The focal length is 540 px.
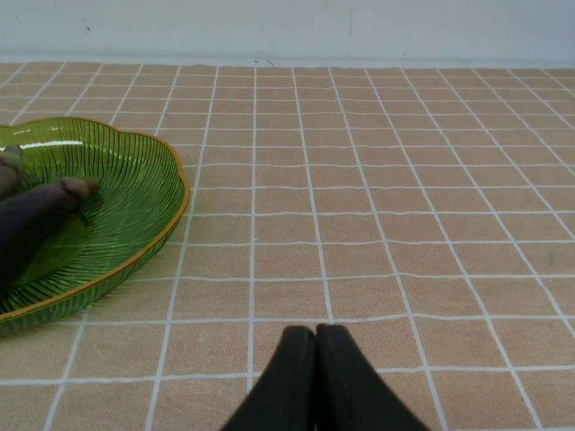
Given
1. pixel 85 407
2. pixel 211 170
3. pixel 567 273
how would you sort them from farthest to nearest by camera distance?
pixel 211 170 → pixel 567 273 → pixel 85 407

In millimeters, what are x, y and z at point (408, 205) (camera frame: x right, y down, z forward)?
(86, -7, 387)

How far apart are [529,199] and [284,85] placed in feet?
0.926

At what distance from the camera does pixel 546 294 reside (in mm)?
311

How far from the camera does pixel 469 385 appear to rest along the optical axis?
0.851ft

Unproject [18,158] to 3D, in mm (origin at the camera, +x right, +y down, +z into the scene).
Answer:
(-193, -40, 395)

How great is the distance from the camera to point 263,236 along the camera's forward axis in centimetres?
35.3

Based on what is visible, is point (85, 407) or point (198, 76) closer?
point (85, 407)

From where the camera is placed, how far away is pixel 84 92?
0.545 meters

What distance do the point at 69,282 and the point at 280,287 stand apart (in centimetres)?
11.8

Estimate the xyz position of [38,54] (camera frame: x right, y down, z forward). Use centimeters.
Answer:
(-28.1, -18.2, 62.5)

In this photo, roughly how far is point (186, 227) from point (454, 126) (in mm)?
277

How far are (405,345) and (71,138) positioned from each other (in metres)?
0.288

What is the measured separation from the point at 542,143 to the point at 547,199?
99 mm

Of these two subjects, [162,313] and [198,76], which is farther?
[198,76]

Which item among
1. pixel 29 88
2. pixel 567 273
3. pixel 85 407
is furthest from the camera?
pixel 29 88

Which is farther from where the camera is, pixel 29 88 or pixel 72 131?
pixel 29 88

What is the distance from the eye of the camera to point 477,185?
411 mm

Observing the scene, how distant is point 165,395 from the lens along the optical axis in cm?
25.3

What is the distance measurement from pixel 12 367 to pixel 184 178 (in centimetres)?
13.8

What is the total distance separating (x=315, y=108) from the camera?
20.82 inches

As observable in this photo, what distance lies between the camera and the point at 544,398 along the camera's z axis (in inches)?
9.99

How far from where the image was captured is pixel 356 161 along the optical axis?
44.0 centimetres
